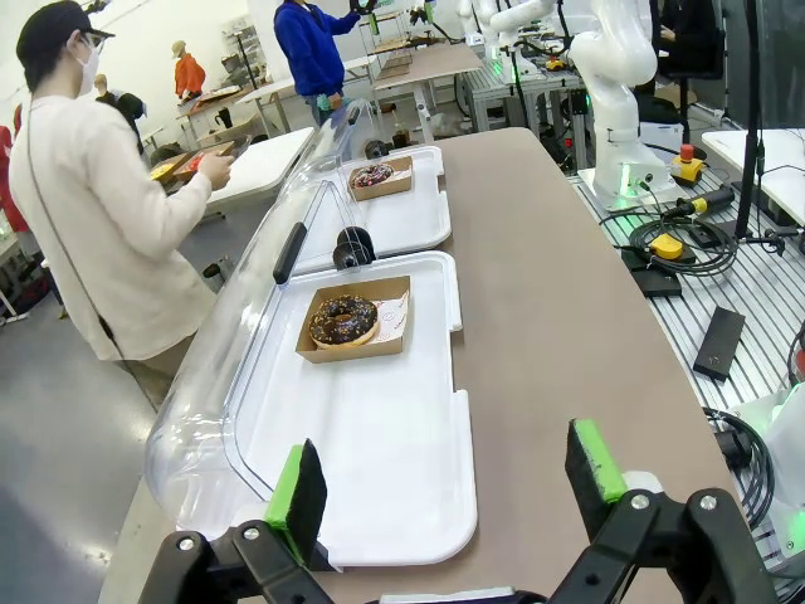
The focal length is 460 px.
Measured across, the chocolate donut at (345, 321) comes to 91mm.
